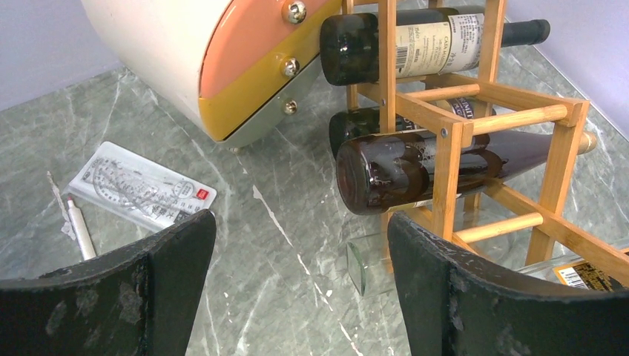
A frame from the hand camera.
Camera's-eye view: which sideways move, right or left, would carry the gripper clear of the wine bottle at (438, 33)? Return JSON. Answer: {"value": "left"}
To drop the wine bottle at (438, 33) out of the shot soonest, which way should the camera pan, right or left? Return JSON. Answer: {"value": "left"}
